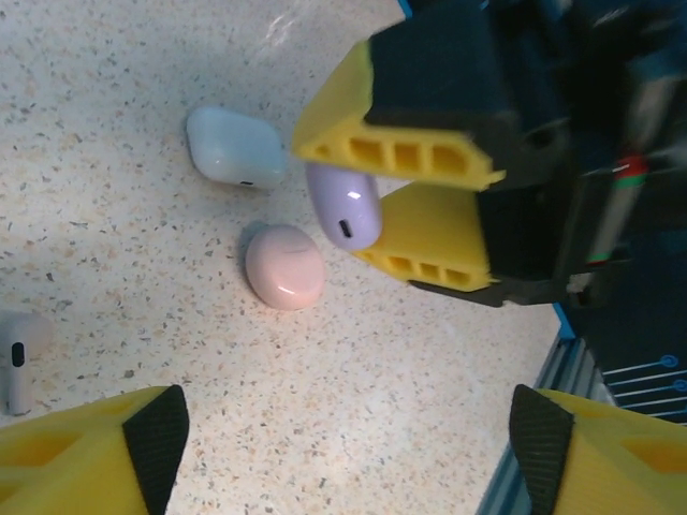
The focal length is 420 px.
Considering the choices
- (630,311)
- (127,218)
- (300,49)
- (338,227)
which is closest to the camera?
(338,227)

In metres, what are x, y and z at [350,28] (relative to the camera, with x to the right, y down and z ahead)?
(0.008, -0.249, 0.451)

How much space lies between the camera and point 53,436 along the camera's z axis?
0.069 metres

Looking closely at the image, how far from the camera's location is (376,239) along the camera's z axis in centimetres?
16.7

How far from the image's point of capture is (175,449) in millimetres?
90

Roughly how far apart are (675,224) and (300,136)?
115 mm

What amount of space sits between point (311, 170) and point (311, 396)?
138 mm

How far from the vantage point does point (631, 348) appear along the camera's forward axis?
0.591 m

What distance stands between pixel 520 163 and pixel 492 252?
0.054m

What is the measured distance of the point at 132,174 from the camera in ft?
0.661

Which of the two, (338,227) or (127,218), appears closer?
(338,227)

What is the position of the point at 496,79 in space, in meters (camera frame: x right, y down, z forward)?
(0.036, -0.042, 0.097)

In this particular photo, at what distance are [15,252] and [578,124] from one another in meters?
0.193

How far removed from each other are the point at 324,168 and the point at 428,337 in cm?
22.7

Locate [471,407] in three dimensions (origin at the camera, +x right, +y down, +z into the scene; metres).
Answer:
(0.104, 0.122, 0.337)

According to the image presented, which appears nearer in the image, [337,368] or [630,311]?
[337,368]

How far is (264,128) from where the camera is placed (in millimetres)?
252

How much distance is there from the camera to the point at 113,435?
0.069 metres

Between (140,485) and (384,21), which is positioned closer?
(140,485)

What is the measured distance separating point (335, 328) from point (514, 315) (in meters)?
0.290

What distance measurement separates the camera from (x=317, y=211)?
5.77 inches

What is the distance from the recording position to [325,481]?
213 mm

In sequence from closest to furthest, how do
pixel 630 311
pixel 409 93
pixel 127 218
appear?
pixel 409 93 < pixel 127 218 < pixel 630 311
